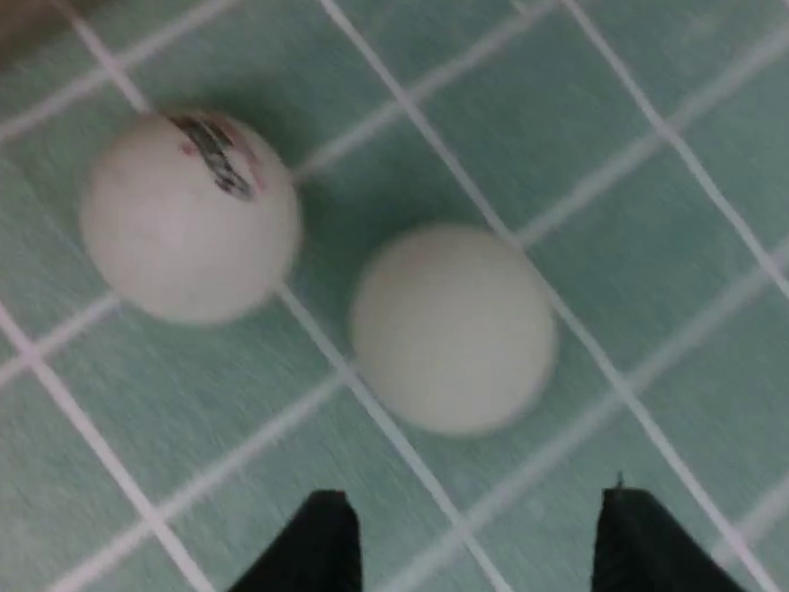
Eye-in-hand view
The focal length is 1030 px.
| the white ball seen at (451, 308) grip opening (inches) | 1.5 |
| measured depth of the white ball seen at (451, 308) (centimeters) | 19.2 |
